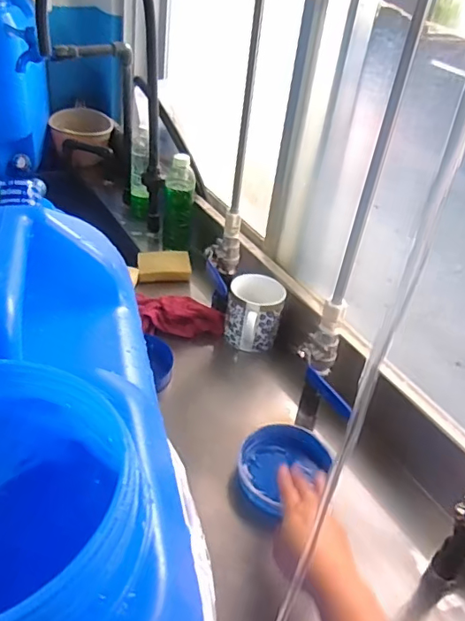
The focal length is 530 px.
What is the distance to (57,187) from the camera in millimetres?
1280

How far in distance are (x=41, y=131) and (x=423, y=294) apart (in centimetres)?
103.6

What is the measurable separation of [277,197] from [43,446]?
81.6 cm

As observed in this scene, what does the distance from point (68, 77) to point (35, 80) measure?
0.17m

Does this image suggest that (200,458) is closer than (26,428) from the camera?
No

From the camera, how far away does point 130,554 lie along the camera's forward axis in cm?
18.4

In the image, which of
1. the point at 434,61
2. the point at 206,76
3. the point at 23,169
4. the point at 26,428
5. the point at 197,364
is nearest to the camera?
the point at 26,428

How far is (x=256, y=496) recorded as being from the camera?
0.65 meters

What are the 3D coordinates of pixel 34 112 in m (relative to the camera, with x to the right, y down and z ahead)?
(-0.487, -0.485, 1.240)

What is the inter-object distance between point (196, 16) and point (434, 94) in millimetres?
888

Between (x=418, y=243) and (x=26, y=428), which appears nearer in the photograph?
(x=26, y=428)

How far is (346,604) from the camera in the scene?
43.7 centimetres

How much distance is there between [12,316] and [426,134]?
1.980 feet

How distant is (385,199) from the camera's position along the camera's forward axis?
0.77 m

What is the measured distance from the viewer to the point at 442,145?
0.67m

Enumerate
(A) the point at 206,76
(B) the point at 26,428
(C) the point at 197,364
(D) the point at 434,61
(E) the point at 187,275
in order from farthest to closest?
(A) the point at 206,76, (E) the point at 187,275, (C) the point at 197,364, (D) the point at 434,61, (B) the point at 26,428

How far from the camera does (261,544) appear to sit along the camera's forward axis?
623 mm

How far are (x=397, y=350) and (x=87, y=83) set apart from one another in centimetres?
116.3

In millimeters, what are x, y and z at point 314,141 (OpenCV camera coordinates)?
(140, -289, 895)

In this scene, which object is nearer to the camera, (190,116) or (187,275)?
(187,275)

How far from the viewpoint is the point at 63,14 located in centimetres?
125.5

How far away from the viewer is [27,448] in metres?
0.22

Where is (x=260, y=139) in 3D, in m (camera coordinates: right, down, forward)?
(0.057, -0.356, 1.080)
